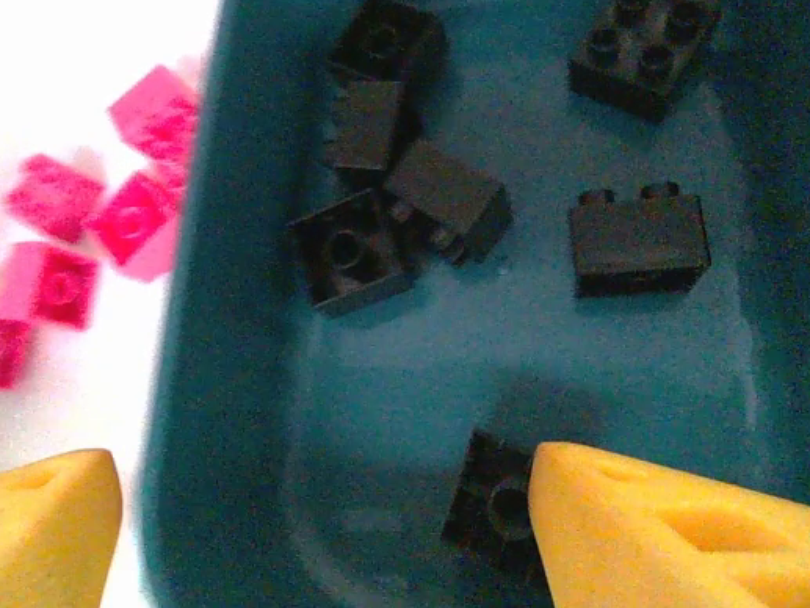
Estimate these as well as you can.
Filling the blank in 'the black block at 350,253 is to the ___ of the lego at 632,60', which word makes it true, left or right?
left
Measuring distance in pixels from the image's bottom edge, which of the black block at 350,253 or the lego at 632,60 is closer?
the black block
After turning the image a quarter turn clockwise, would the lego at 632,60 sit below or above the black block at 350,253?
below
